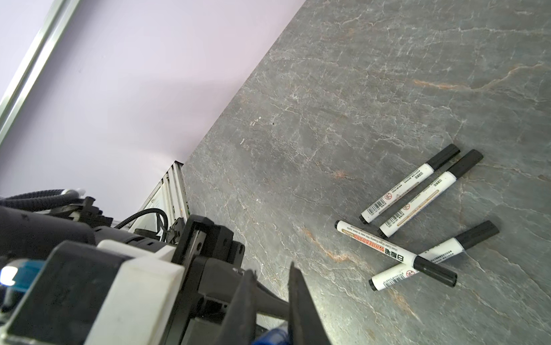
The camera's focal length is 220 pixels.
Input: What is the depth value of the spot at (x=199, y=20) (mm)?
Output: roughly 521 mm
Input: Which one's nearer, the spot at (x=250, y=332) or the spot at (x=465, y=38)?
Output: the spot at (x=250, y=332)
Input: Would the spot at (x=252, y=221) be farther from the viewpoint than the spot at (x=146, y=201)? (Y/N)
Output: N
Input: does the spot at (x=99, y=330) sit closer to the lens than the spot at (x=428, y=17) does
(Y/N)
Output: Y
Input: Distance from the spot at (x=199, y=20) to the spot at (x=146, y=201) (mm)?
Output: roughly 562 mm
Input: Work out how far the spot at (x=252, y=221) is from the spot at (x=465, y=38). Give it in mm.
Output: roughly 425 mm
